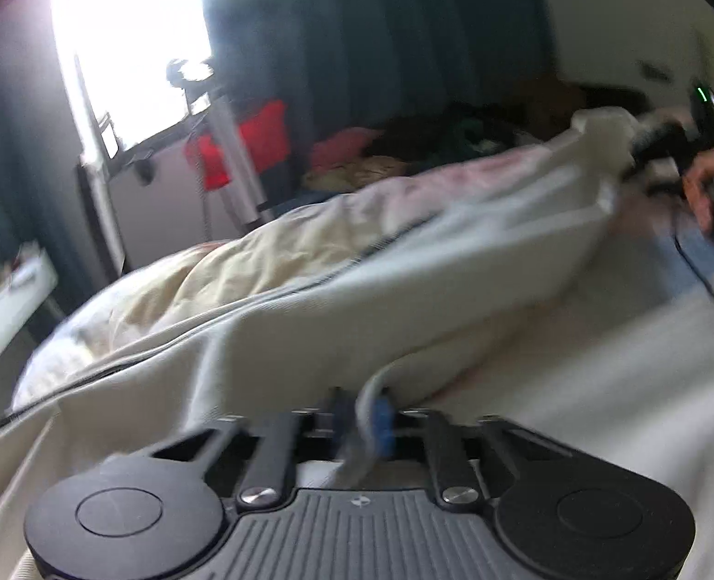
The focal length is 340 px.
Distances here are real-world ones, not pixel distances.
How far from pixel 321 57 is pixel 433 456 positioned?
60.39 inches

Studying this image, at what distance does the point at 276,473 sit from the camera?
6.5 centimetres

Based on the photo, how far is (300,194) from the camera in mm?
1192

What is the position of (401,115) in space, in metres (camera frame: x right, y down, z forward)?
(0.171, -0.676, 1.205)

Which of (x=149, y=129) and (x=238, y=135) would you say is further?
(x=149, y=129)

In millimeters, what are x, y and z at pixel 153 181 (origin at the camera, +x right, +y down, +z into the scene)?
(-902, -497, 1286)

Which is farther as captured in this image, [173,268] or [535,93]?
[535,93]

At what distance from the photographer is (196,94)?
2.506ft

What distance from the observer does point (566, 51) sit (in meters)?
1.242

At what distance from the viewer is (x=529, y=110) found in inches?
50.03

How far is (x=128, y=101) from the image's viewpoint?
1.200m

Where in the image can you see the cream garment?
(404, 287)

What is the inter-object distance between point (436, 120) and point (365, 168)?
350 mm

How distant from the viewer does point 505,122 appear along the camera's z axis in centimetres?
111.4

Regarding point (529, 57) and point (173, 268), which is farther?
point (529, 57)

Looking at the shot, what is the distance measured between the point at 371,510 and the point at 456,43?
175.0 cm

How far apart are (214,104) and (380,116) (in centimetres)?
79.8

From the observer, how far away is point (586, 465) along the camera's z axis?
0.059 metres
